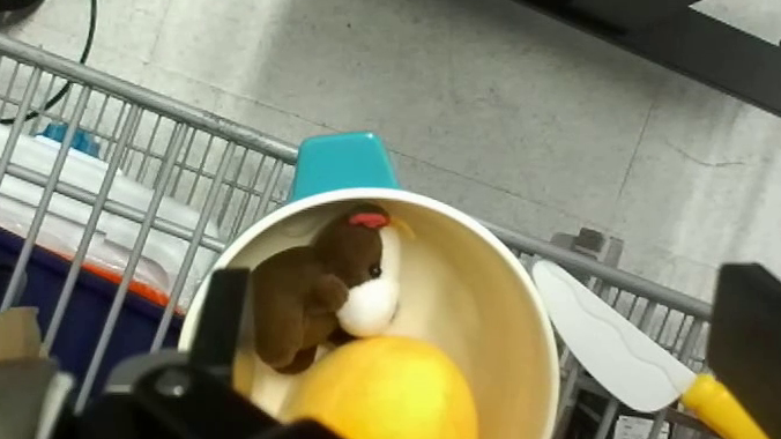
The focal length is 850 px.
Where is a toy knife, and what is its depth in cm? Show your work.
Position in the image: (645, 378)
Endpoints: (641, 412), (678, 360)
Size in the image = √((678 − 641)² + (412 − 360)²) = 64 px
Real size ≈ 2.5 cm
Depth = focal length × real size / size in the image = 850 × 2.5 / 64 = 33.2 cm
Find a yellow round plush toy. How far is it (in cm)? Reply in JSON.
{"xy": [384, 389], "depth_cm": 27.7}
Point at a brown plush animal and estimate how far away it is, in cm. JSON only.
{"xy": [327, 282], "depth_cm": 28.2}
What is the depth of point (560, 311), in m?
0.334
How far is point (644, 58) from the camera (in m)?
0.991
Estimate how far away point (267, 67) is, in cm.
104.3
